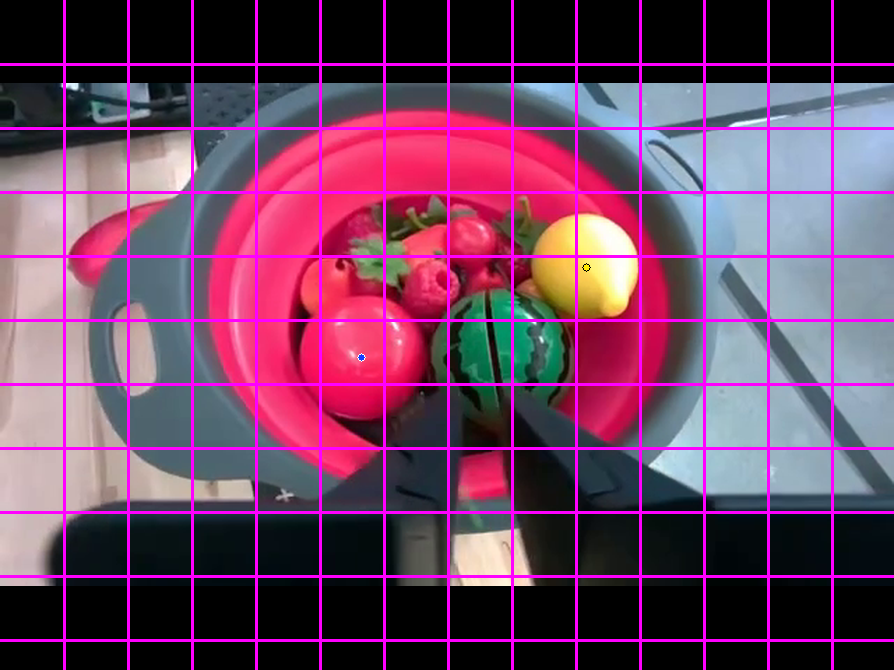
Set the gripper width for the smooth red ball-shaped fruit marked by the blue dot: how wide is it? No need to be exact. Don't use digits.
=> two inches
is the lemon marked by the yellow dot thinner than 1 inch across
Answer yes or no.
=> no
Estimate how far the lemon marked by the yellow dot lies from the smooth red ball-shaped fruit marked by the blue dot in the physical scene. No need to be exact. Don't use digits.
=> four inches
